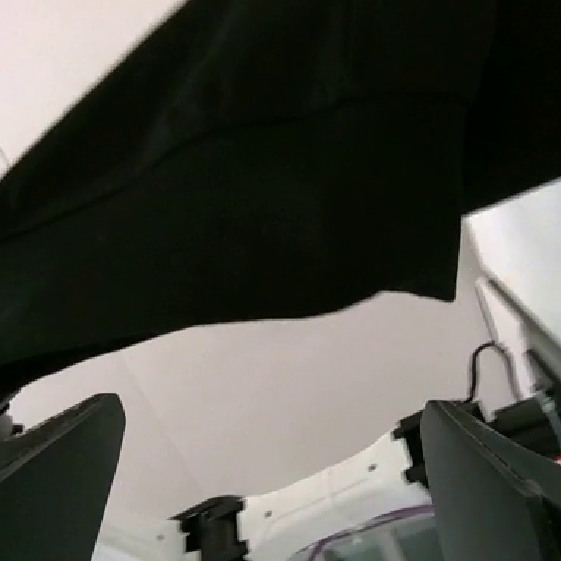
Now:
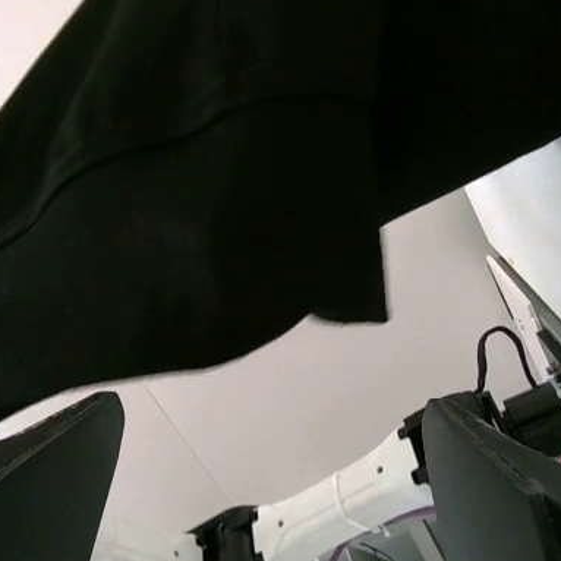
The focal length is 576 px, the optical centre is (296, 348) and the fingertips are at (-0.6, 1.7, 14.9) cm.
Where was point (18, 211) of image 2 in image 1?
[117, 169]
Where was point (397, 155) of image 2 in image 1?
[475, 161]
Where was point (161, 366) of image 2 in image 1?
[255, 315]
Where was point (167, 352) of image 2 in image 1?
[264, 303]
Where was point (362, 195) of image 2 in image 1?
[454, 185]
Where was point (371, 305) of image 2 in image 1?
[446, 287]
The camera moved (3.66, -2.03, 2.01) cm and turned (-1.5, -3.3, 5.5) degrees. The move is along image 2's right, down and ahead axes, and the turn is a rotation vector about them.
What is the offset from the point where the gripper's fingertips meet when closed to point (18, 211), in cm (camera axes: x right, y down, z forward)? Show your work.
Same point in image 1: (117, 169)
Lens distortion: small
Corrected for the turn = (117, 169) rotated by (1.5, 3.3, -5.5) degrees = (135, 172)
Parallax in x = 135 - 18 = 117 px
Pixels from centre = 135 - 296 = -161 px
Depth = (focal length * move right - pixels from centre * move ahead) / parallax = (576 * 3.66 - (-161) * 2.01) / 117 = (2108.16 - (-323.61)) / 117 = 2431.77 / 117 = 20.8 cm
Right of the camera ≈ -10.2 cm
Down from the camera ≈ -5.0 cm
From the fingertips = (right, down, depth) - fingertips = (-10.2, -5.0, 20.8) - (-0.6, 1.7, 14.9) = (-9.6, -6.7, 5.9) cm
Would closing now pinch that exact spot? no
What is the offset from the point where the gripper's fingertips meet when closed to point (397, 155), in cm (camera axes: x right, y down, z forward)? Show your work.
Same point in image 1: (475, 161)
Lens distortion: small
Corrected for the turn = (475, 161) rotated by (1.5, 3.3, -5.5) degrees = (494, 122)
Parallax in x = 494 - 397 = 97 px
Pixels from centre = 494 - 296 = 198 px
Depth = (focal length * move right - pixels from centre * move ahead) / parallax = (576 * 3.66 - 198 * 2.01) / 97 = (2108.16 - 397.98) / 97 = 1710.18 / 97 = 17.6 cm
Right of the camera = (x - centre x) * depth / focal length = (397 - 296) * 17.6 / 576 = 3.1 cm
Down from the camera = (y - centre y) * depth / focal length = (155 - 348) * 17.6 / 576 = -5.9 cm
From the fingertips = (right, down, depth) - fingertips = (3.1, -5.9, 17.6) - (-0.6, 1.7, 14.9) = (3.7, -7.6, 2.7) cm
Would closing now pinch that exact spot? no
